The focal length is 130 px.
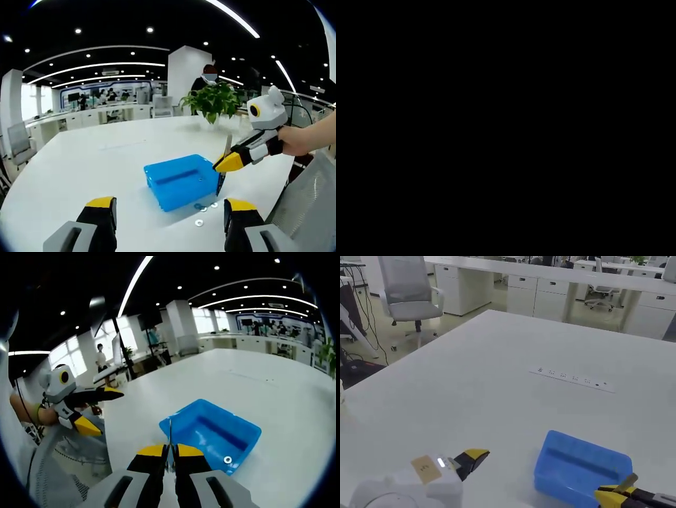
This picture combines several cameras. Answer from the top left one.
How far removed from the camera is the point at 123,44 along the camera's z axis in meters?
2.957

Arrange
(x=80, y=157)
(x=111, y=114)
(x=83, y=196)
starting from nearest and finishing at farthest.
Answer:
1. (x=83, y=196)
2. (x=80, y=157)
3. (x=111, y=114)

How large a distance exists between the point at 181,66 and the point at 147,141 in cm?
311.5

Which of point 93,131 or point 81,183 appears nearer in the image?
point 81,183

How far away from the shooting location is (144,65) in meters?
4.814

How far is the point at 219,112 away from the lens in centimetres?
72.2

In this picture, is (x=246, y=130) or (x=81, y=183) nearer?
(x=81, y=183)

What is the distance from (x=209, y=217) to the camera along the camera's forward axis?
18.8 centimetres

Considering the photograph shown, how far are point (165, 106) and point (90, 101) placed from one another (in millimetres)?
3648

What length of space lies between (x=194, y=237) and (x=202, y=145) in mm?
443

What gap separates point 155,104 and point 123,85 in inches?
108.10

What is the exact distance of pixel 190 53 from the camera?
2.978 metres

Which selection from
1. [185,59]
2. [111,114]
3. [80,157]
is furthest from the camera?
[111,114]

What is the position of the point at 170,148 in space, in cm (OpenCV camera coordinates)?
(1.3, 9.7, 53.2)

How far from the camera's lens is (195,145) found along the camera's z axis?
1.844 ft

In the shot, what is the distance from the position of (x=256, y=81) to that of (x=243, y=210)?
6.991 ft

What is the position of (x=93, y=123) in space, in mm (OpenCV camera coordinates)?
(-1578, -87, 2312)

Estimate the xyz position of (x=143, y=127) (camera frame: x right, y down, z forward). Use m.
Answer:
(-0.175, 0.007, 0.892)

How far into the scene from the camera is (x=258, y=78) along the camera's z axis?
4.817 ft

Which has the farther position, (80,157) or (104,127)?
(104,127)

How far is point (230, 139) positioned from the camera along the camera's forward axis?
200 mm

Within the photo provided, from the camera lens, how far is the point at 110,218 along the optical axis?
0.208ft

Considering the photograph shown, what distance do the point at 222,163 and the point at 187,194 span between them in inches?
3.72
